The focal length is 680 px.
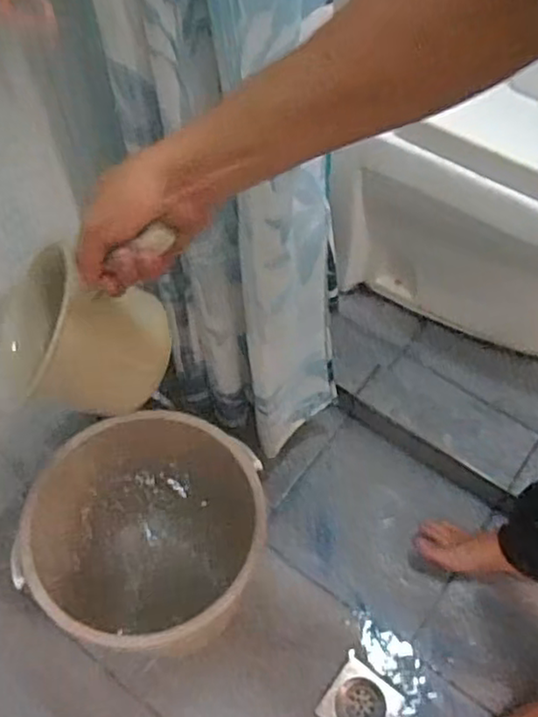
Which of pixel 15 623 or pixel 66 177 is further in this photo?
pixel 15 623

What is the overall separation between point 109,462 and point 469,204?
0.66 m

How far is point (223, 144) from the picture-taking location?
16.58 inches

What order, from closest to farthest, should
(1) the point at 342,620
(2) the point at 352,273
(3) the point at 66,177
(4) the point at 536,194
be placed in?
(3) the point at 66,177 → (4) the point at 536,194 → (1) the point at 342,620 → (2) the point at 352,273

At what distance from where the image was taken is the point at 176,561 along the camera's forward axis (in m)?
1.01

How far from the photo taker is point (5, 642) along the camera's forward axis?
3.306ft

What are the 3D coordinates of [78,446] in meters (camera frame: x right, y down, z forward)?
(-0.242, 0.112, 0.868)

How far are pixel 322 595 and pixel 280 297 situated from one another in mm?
519

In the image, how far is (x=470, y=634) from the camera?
39.86 inches

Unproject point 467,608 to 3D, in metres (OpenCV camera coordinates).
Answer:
(0.305, 0.383, 1.036)

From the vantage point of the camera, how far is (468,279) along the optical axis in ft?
4.24

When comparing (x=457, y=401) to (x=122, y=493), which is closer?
(x=122, y=493)

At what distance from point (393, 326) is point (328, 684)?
2.125 feet

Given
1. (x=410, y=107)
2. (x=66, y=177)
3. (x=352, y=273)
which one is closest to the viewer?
(x=410, y=107)

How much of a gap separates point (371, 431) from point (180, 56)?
76.6 cm

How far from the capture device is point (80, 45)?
68.9cm

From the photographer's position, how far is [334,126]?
0.42m

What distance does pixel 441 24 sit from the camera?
15.27 inches

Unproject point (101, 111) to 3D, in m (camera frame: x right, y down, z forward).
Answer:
(-0.192, -0.283, 0.780)

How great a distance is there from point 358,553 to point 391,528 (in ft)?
0.23

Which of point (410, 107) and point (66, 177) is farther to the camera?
point (66, 177)

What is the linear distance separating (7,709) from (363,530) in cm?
58.7

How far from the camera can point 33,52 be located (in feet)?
2.21
